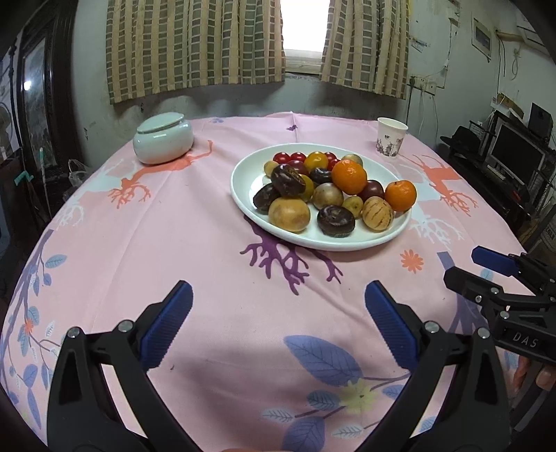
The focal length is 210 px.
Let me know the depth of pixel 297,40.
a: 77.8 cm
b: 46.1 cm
a
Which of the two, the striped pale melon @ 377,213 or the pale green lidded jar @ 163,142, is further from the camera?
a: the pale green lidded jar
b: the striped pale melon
a
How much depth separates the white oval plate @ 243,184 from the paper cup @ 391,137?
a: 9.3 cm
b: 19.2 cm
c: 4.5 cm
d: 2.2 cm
a
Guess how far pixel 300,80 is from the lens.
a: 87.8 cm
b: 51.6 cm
a
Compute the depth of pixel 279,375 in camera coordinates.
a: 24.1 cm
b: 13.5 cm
b
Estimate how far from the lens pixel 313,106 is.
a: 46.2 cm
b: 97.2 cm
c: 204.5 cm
b
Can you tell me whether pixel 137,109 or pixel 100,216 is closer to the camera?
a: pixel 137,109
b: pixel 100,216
b
